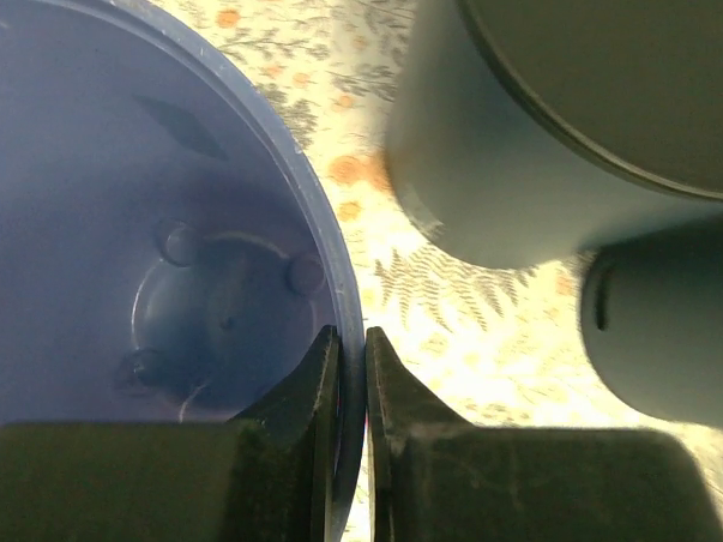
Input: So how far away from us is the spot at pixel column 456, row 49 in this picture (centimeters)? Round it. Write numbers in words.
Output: Twenty centimetres.
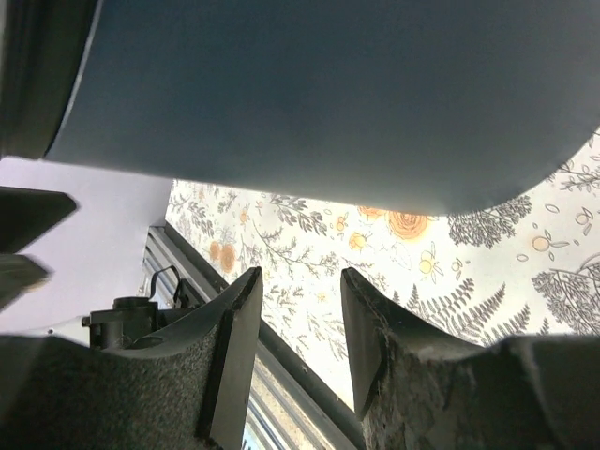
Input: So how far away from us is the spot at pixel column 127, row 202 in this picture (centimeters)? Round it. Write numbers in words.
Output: Seventy-two centimetres.
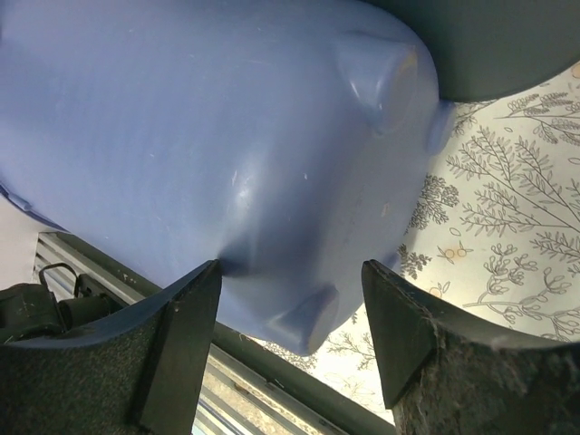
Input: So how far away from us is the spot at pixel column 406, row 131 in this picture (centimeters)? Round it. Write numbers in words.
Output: Seventeen centimetres.
